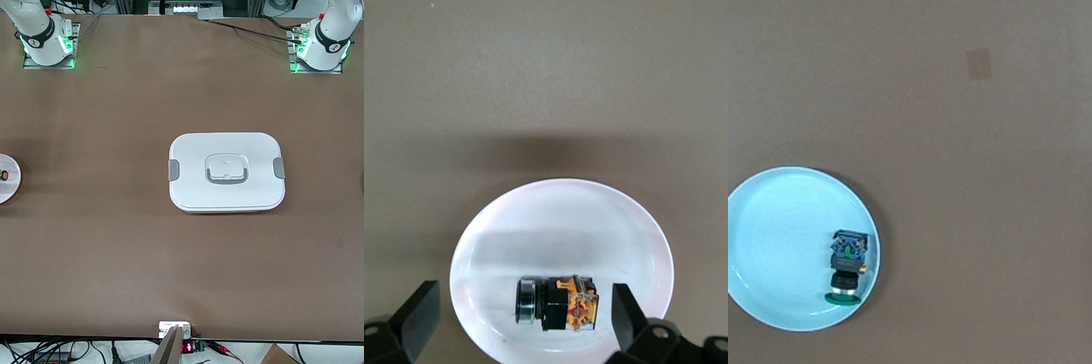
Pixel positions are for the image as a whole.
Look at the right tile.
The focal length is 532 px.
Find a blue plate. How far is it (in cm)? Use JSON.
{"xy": [776, 235], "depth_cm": 59.2}
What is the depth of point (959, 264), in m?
0.594
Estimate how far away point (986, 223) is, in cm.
58.5
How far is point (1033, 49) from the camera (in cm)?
55.1
